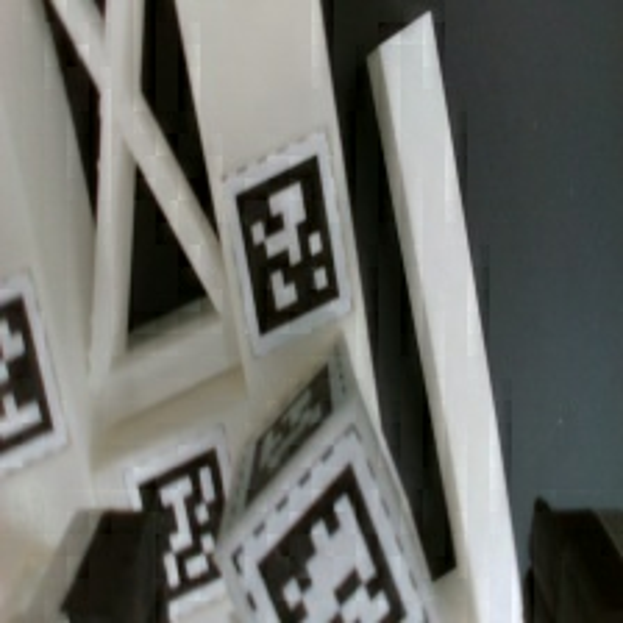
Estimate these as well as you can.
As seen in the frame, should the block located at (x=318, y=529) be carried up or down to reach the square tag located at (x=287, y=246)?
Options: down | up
up
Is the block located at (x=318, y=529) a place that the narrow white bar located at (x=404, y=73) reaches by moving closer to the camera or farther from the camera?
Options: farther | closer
closer
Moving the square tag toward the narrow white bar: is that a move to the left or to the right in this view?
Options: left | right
right
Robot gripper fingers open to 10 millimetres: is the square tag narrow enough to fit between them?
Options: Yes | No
No
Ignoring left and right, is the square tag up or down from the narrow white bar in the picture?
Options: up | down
down
